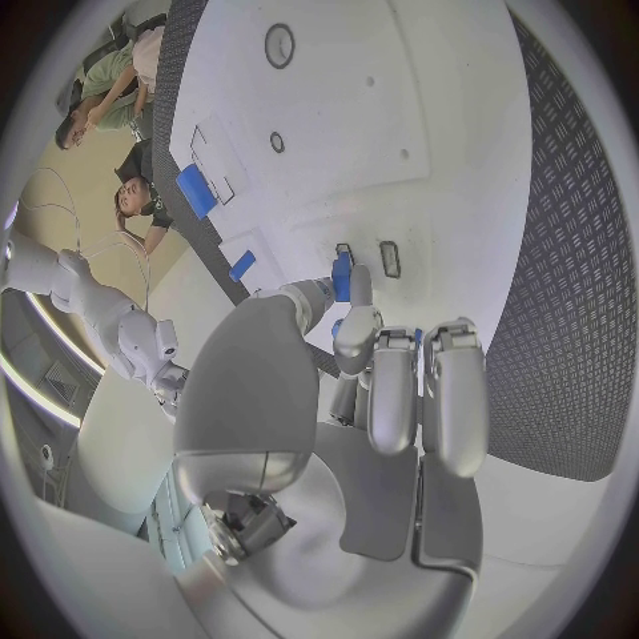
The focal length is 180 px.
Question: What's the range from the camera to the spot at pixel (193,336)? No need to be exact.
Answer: Around 104 cm

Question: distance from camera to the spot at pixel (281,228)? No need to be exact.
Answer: Around 17 cm

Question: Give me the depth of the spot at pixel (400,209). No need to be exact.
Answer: Around 9 cm

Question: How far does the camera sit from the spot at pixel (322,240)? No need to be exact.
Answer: Around 14 cm

